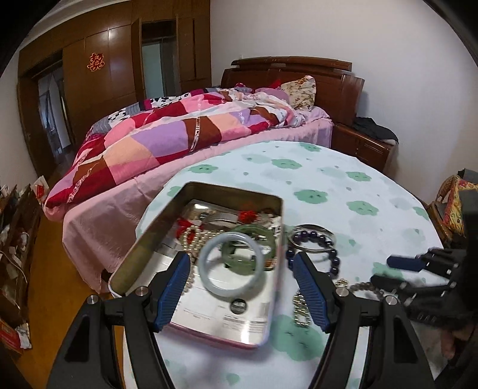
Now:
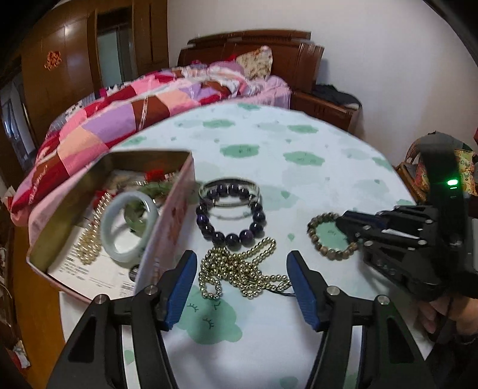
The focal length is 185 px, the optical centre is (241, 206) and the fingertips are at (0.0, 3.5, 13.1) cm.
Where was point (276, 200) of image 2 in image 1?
[346, 246]
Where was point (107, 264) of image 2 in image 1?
[203, 297]
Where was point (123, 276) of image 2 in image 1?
[223, 309]
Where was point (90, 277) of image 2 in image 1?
[183, 308]
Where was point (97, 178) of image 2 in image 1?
[177, 206]
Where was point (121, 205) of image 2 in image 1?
[219, 243]
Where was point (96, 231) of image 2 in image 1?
[190, 264]
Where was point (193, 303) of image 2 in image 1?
[288, 330]
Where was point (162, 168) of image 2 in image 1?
[249, 207]
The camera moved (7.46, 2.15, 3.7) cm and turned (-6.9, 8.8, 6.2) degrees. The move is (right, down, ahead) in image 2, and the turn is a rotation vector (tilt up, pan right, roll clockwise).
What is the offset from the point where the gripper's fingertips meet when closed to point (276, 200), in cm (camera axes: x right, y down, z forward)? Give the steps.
Match in image 1: (346, 246)
Lens distortion: too large to triangulate
Estimated depth: about 21.6 cm
Right of the camera = (x - centre x) * depth / focal length = (276 - 241) * 21.6 / 185 = 4.1 cm
Down from the camera = (y - centre y) * depth / focal length = (200 - 206) * 21.6 / 185 = -0.7 cm
From the fingertips = (right, down, depth) - fingertips = (4.1, -0.7, 21.6) - (0.0, 3.5, 13.1) = (4.1, -4.2, 8.5) cm
Between the fingers? no
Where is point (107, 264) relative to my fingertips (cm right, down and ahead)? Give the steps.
Match in image 1: (203, 297)
Lens distortion: too large to triangulate
Estimated depth: about 13.8 cm
Right of the camera: about -13.0 cm
Down from the camera: about 5.7 cm
From the fingertips = (right, down, depth) - fingertips = (-13.0, 5.7, 13.8) - (0.0, 3.5, 13.1) = (-13.0, 2.2, 0.7) cm
Between the fingers? no
